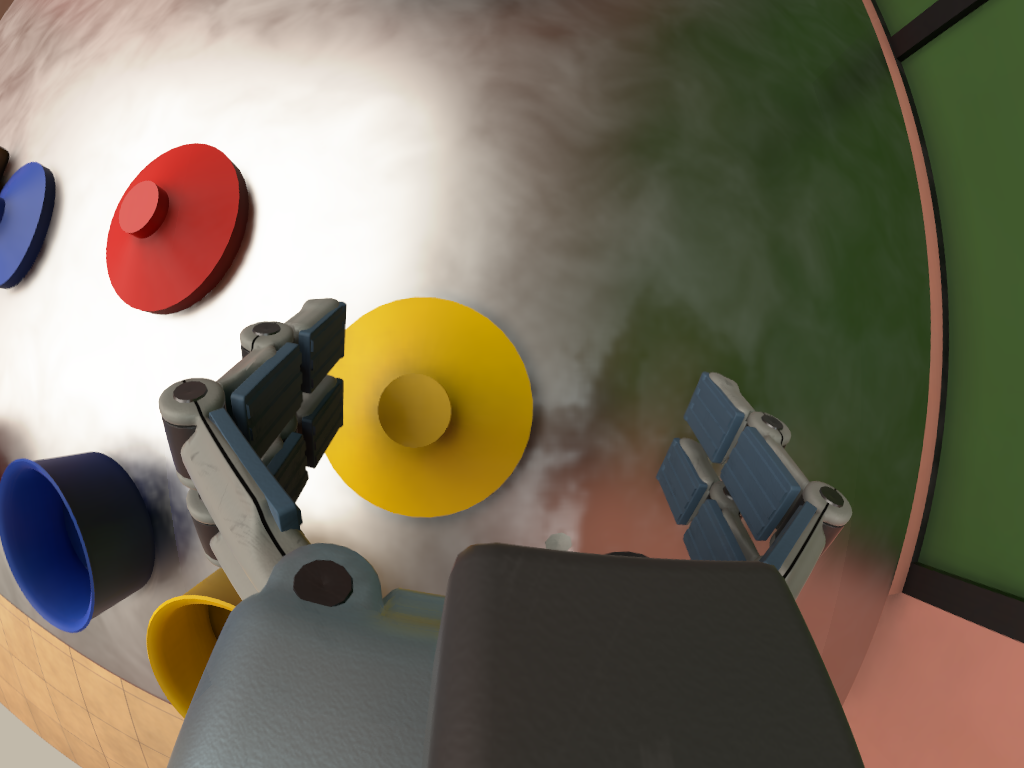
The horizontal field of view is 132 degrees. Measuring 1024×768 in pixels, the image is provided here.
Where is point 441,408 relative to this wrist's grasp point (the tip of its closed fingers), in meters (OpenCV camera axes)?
(-0.028, 0.004, 0.016)

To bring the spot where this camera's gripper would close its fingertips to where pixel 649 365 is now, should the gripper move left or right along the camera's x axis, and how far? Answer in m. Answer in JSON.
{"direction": "right", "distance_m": 0.066}

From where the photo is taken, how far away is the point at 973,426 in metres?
0.242

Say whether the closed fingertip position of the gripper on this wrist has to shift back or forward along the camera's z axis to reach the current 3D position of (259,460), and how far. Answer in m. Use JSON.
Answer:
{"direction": "back", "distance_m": 0.084}

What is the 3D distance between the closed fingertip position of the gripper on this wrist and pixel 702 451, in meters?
0.070

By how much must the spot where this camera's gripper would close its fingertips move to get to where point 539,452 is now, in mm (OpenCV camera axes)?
(11, 27, 58)

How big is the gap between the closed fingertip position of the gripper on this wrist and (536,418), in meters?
0.060

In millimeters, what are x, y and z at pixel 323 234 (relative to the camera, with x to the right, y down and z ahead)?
(-93, -74, 198)

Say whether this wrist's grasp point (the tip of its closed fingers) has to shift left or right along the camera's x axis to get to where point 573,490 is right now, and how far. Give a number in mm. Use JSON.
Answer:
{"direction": "right", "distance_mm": 28}

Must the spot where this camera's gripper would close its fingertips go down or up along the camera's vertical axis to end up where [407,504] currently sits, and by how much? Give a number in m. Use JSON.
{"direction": "down", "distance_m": 0.048}

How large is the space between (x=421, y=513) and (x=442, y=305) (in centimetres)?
9.2

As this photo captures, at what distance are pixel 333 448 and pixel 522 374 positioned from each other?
90 mm

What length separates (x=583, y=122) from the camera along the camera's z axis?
0.213 meters

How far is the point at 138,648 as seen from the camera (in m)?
0.179

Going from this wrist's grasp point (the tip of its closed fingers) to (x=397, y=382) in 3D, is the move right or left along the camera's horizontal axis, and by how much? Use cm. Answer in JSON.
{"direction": "left", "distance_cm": 4.5}

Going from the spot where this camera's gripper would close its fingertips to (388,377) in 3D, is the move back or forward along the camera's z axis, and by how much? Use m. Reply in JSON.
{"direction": "forward", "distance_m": 0.025}

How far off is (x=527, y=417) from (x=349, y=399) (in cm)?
7.7

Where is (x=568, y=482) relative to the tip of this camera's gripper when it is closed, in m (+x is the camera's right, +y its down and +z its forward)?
(0.025, 0.042, 0.059)

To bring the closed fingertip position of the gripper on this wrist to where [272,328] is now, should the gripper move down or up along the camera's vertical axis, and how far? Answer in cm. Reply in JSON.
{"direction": "up", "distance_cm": 1.9}

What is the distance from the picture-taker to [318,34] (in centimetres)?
19.8
